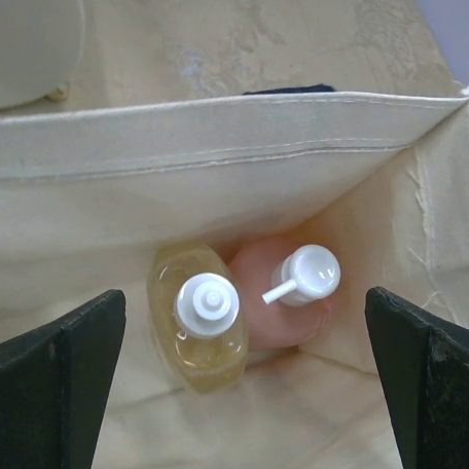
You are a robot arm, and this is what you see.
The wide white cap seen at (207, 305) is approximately 3.0 centimetres in width.
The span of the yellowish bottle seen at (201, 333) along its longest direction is 8.5 centimetres.
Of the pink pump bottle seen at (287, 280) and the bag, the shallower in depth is the bag.
